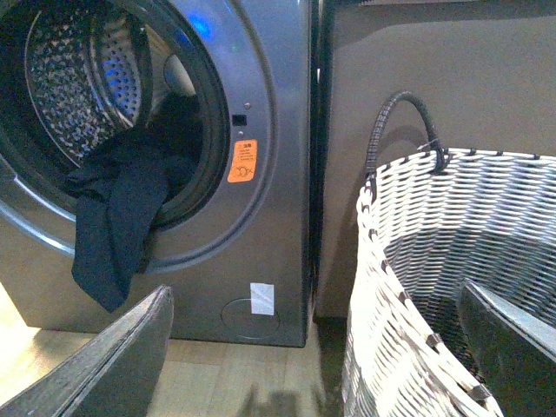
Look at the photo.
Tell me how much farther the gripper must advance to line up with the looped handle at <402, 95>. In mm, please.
283 mm
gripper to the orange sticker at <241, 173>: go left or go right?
left
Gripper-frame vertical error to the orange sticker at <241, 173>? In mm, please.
down: 106 mm
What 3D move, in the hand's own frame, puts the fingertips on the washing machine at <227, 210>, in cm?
left: 7.9 cm, down: 16.5 cm and forward: 33.5 cm
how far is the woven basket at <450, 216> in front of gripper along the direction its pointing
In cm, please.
31.6 cm
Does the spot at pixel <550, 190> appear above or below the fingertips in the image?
above
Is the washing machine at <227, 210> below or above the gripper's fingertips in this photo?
above
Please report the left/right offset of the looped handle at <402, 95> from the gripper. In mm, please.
right: 116 mm
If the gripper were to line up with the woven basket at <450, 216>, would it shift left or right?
right
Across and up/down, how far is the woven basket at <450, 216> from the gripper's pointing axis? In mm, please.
right: 218 mm and down: 163 mm
